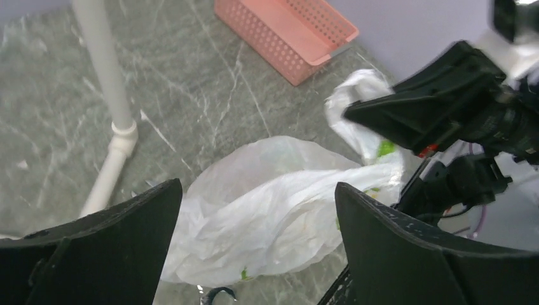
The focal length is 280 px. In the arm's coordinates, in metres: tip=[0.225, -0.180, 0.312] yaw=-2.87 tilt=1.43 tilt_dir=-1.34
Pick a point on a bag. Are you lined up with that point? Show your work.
Bag: at (257, 225)
Spot straight below the gripper: (225, 239)
Error right in the picture ≈ 0.026 m
Error up in the picture ≈ 0.010 m
Picture right, in the arm's axes = (cos(yaw), sin(yaw)) = (cos(-2.87), sin(-2.87)) = (-0.963, -0.268)
Picture up, in the arm's axes = (-sin(yaw), cos(yaw)) = (0.268, -0.963)
Move = error right · picture right + error up · picture up = 0.026 · (-0.963, -0.268) + 0.010 · (0.268, -0.963) = (-0.022, -0.017) m
New position = tip + move = (0.225, -0.180) + (-0.022, -0.017) = (0.203, -0.197) m
Length of the move = √((-0.022)² + (-0.017)²) = 0.028 m
Lined up (within 0.02 m)? 0.028 ≥ 0.02, so no
